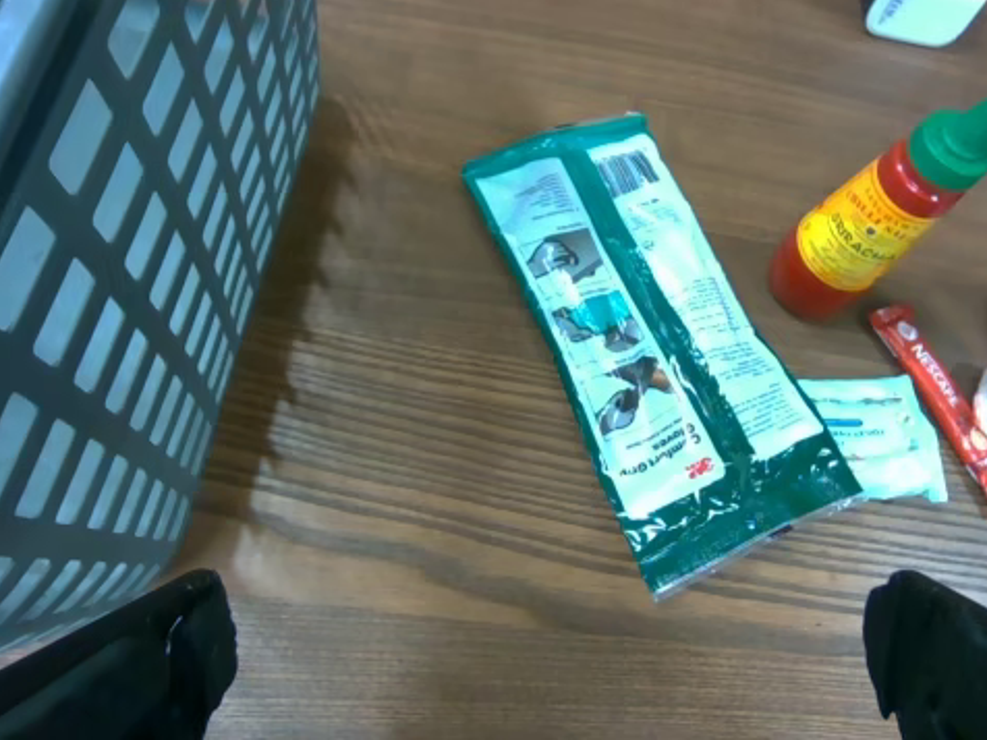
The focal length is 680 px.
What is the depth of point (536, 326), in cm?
42.0
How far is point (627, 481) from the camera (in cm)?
37.8
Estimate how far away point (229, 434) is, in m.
0.37
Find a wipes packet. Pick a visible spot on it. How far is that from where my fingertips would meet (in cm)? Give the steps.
Where the fingertips would meet: pixel (553, 605), depth ≈ 9.5 cm
Wipes packet: pixel (716, 459), depth ≈ 37.6 cm
Ahead = object depth - fingertip depth = 37.6 - 9.5 = 28.1 cm
Right of the fingertips ≈ 8.8 cm
Down from the fingertips ≈ 1.7 cm
Distance = sqrt(ahead^2 + right^2 + down^2) = sqrt(28.1^2 + 8.8^2 + 1.7^2) = 29.5 cm
